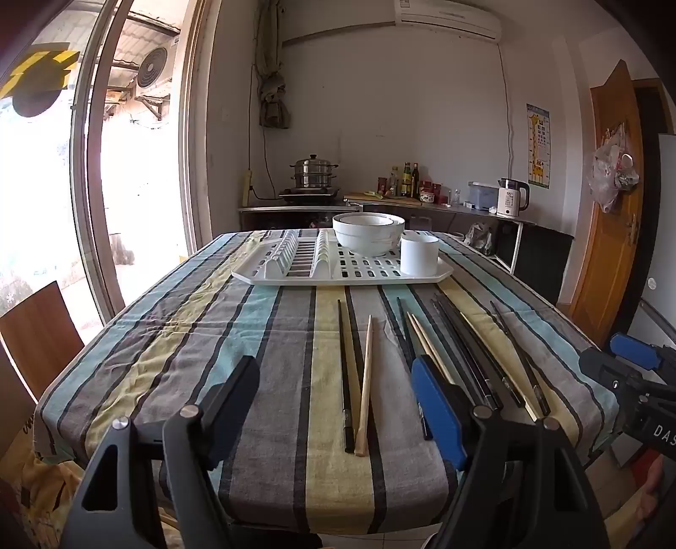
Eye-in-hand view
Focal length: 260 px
**Question:** For this image, is the camera closer to the spot at (517, 345) or not, when compared with the spot at (270, 166)? Write 1 for yes and 0 for no.
**Answer:** 1

**Question:** For this image, is the camera closer to the spot at (531, 162) or not, when compared with the spot at (421, 348)? Write 1 for yes and 0 for no.
**Answer:** 0

**Question:** Let me know the depth of the spot at (481, 141). (in m)
**Answer:** Looks like 1.45 m.

